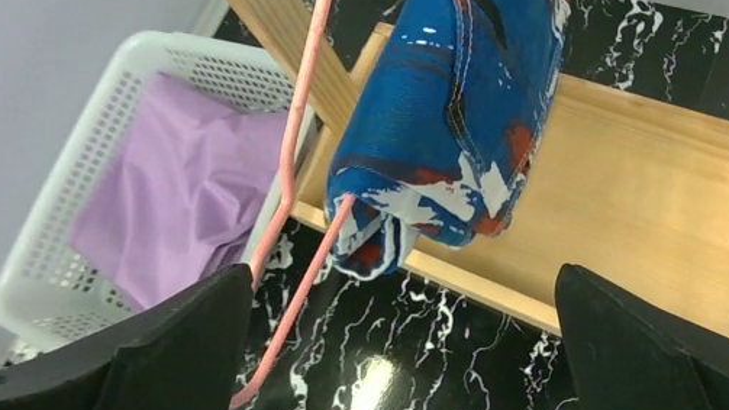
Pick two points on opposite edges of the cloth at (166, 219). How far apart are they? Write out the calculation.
Real span ≈ 22.2 cm
Endpoints: (126, 296), (227, 106)
Span in pixels = √((227 − 126)² + (296 − 106)²) = 215 px
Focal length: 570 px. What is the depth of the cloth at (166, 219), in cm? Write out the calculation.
Depth = focal length × real span / span in pixels = 570 × 22.2 / 215 = 58.9 cm
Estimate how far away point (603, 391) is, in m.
0.116
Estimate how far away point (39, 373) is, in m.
0.078
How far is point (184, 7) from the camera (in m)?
0.811
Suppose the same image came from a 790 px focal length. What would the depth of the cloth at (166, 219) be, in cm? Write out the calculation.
Depth = focal length × real span / span in pixels = 790 × 22.2 / 215 = 81.6 cm
